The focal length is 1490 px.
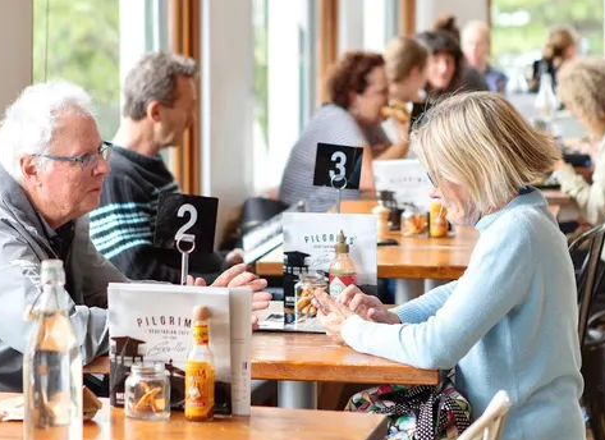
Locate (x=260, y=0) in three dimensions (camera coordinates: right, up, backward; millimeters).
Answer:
(-179, 930, -6285)

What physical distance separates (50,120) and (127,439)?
846mm

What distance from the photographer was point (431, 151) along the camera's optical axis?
2.68 m

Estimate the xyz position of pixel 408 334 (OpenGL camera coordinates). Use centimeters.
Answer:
(19, -21, -270)

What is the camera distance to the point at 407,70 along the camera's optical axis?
6472mm

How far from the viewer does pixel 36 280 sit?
2.70 metres

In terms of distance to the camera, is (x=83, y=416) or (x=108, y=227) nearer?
(x=83, y=416)

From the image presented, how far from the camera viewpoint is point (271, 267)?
12.9ft

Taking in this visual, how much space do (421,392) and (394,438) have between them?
0.48 ft

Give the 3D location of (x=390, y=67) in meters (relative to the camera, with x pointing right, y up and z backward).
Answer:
(0.39, 0.67, -6.47)

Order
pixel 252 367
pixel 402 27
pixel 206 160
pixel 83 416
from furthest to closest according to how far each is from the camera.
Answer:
pixel 402 27, pixel 206 160, pixel 252 367, pixel 83 416

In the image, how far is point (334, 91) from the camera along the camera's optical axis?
579cm

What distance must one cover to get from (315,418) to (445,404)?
366 millimetres

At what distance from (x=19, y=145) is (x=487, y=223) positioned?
3.04 feet

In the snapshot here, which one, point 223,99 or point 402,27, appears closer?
point 223,99

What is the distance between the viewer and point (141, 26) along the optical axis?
5.26 meters

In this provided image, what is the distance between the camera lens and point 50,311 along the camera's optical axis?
6.93ft

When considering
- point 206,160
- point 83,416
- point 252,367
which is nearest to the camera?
point 83,416

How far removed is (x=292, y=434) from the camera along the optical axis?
230cm

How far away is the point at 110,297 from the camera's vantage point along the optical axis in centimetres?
242

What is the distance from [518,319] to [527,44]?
7.82m

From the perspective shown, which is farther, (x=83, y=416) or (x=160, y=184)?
(x=160, y=184)

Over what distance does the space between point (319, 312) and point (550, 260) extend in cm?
62
